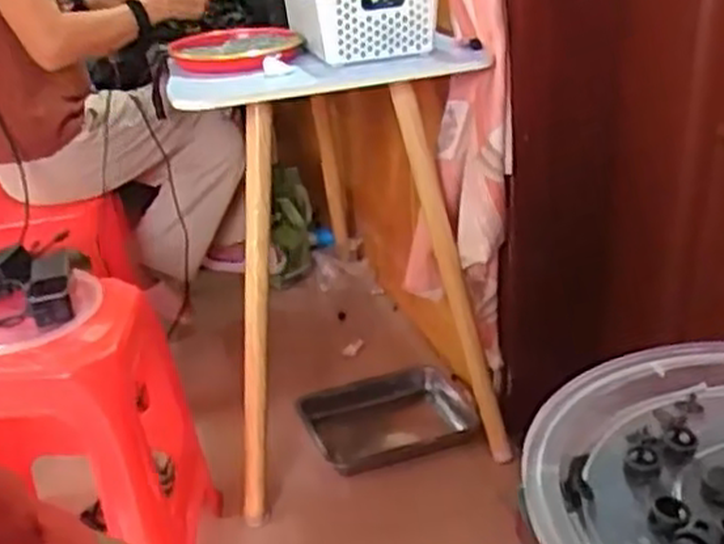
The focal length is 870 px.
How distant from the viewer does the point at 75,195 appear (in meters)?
1.621

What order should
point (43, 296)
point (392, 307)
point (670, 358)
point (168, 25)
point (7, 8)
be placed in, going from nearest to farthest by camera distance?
1. point (670, 358)
2. point (43, 296)
3. point (7, 8)
4. point (168, 25)
5. point (392, 307)

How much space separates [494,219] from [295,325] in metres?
0.693

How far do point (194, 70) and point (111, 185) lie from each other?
14.82 inches

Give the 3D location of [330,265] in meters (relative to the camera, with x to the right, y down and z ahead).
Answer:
(-0.077, -0.015, 2.122)

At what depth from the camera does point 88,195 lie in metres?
1.618

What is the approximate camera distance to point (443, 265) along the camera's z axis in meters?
1.543

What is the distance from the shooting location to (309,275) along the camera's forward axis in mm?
2183

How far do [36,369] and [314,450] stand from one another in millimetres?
717

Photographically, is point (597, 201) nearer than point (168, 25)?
No

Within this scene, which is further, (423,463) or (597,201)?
(597,201)

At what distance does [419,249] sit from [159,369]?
500 millimetres

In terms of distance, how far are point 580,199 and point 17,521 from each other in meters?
1.646

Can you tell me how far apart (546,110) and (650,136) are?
0.242 meters

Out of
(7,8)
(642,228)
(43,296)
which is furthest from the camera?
(642,228)

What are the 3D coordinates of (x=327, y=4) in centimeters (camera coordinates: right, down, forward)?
(-5.2, -40.3, 133.7)

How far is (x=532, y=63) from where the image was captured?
66.73 inches

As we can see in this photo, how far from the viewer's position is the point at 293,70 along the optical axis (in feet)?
4.310

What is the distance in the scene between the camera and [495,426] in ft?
5.202

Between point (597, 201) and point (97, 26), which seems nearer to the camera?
point (97, 26)

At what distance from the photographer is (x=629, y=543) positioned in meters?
0.372

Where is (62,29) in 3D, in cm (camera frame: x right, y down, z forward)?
(-45.6, -36.8, 132.5)

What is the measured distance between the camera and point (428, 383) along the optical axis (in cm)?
177.2
